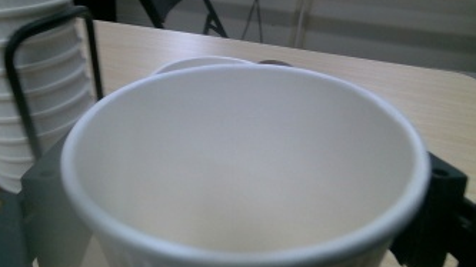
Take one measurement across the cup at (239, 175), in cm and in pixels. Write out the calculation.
True size ≈ 7.2 cm
Edges: (62, 175), (429, 175)
Size in pixels = 429 - 62 = 367 px
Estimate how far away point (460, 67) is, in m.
1.375
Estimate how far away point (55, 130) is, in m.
0.192
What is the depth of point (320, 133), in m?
0.089
